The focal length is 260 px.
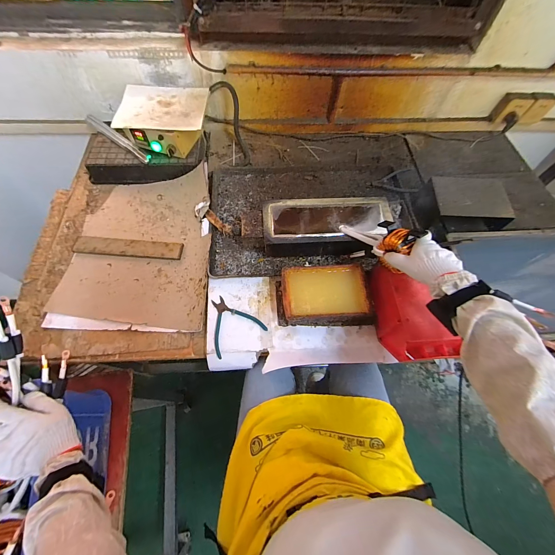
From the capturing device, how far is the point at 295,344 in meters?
0.612

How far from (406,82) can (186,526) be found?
1840 mm

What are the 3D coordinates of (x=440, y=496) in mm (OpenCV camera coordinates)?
(752, 1005, 1193)

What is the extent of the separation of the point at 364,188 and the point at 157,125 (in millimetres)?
652

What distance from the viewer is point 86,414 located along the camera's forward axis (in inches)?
22.44

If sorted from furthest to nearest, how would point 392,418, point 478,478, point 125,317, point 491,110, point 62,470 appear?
point 478,478 → point 491,110 → point 125,317 → point 392,418 → point 62,470

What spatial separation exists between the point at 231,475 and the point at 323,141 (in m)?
1.036

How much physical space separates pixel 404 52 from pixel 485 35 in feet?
0.794

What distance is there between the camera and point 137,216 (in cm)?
80.2

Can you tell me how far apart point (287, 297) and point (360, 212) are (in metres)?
0.312

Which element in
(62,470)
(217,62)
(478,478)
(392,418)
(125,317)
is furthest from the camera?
(478,478)

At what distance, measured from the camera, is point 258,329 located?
625 millimetres

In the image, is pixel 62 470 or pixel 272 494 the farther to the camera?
pixel 272 494

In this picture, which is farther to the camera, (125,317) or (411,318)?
(125,317)

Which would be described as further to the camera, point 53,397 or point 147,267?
point 147,267

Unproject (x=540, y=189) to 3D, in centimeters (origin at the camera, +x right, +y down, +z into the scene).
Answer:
(90.5, -30.3, 89.1)

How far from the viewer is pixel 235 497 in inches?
18.60

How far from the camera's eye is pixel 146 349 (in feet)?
2.061

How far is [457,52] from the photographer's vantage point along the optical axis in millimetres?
820

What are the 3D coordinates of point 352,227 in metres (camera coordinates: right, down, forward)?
(0.190, -0.126, 0.653)

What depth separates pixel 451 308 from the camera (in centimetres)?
40.5

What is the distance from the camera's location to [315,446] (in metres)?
0.513

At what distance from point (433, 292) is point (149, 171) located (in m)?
0.869
